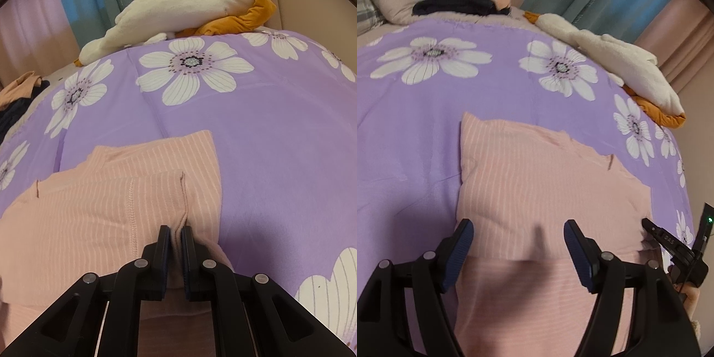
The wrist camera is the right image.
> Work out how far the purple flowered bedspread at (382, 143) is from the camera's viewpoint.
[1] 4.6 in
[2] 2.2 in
1
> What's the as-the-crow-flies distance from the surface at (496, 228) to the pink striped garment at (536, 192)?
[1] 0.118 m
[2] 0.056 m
2
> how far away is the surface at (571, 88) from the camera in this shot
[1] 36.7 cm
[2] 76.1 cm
1
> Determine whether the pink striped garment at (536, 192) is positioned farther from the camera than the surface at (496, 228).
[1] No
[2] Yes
2
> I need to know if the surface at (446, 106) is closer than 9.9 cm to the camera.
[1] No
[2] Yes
1
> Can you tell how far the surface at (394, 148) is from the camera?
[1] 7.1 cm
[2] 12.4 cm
2
